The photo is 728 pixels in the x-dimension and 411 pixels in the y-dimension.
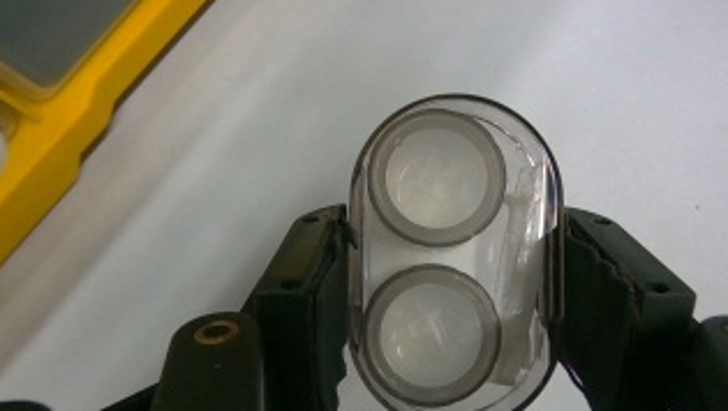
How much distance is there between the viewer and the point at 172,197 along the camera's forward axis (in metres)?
0.211

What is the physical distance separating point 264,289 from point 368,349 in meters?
0.021

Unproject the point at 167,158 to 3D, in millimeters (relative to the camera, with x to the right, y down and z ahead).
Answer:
(-81, -19, 215)

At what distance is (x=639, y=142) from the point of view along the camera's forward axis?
204 millimetres

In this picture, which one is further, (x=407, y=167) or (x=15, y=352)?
(x=15, y=352)

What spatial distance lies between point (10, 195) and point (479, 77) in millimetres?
187

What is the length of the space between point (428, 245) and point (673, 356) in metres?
0.039

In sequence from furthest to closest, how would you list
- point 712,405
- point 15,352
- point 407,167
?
1. point 15,352
2. point 407,167
3. point 712,405

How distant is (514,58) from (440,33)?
0.034 meters

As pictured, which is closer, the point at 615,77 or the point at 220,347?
the point at 220,347

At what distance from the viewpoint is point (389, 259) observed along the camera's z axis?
84 mm

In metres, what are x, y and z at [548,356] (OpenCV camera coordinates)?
(0.032, 0.026, 0.084)

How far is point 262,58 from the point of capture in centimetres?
22.6

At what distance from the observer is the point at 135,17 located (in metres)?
0.207

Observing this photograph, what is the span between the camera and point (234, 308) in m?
0.196

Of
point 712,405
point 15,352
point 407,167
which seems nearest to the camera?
point 712,405

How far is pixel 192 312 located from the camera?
0.197m

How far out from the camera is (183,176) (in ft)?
0.698

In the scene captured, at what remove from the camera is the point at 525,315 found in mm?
83

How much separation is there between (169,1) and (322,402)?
18.6 cm

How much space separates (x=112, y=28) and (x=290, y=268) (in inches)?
6.65

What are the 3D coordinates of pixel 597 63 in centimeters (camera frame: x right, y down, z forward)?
(10.3, -6.2, 21.5)

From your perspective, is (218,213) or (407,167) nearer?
(407,167)
